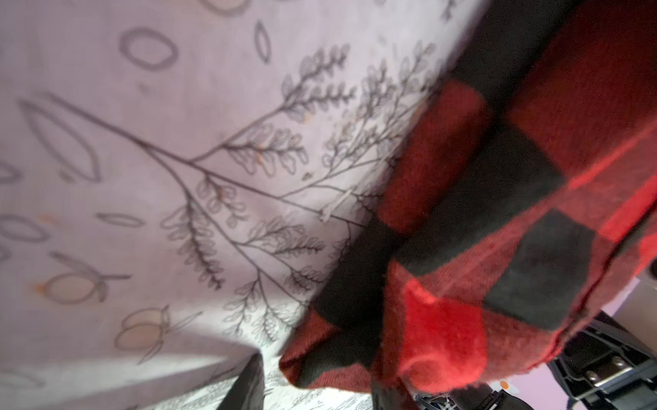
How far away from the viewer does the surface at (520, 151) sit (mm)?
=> around 57 mm
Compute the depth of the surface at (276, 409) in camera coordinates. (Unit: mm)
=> around 126 mm
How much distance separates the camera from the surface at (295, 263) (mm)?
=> around 75 mm
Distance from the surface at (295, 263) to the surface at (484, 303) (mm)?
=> around 68 mm
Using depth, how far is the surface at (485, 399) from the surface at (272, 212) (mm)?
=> around 541 mm
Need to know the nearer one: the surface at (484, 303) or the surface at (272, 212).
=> the surface at (272, 212)
